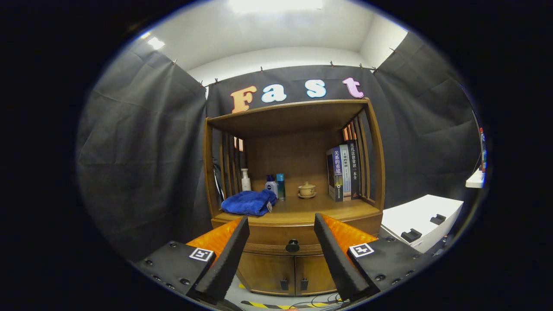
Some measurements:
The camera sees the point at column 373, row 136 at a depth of 37.6 cm.
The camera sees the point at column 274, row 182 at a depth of 68.1 cm.
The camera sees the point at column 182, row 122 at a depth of 96.9 cm.
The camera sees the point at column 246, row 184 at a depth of 68.0 cm.
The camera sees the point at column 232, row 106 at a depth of 137.6 cm.
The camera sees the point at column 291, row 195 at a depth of 74.9 cm.
